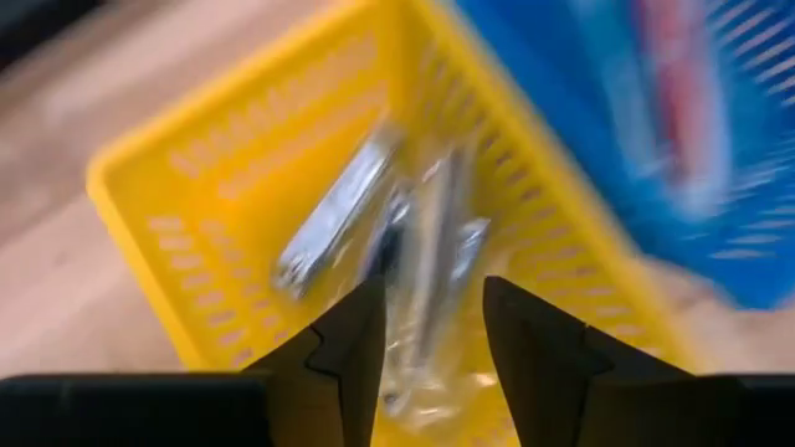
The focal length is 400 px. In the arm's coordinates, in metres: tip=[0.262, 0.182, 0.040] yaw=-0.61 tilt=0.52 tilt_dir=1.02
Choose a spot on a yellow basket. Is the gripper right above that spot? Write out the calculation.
Yellow basket: pixel (186, 186)
Going straight down, the gripper lands at: (433, 296)
Error right in the image ≈ -0.083 m
Error up in the image ≈ 0.036 m
Image right, in the arm's axes = (cos(yaw), sin(yaw)) = (cos(-0.61), sin(-0.61)) = (0.820, -0.573)
Image up, in the arm's axes = (-sin(yaw), cos(yaw)) = (0.573, 0.820)
Move = error right · image right + error up · image up = -0.083 · (0.820, -0.573) + 0.036 · (0.573, 0.820) = (-0.047, 0.077) m
Goal = tip + move = (0.262, 0.182) + (-0.047, 0.077) = (0.215, 0.259) m
Length of the move = √((-0.047)² + 0.077²) = 0.090 m
Lined up (within 0.02 m)? 0.090 ≥ 0.02, so no
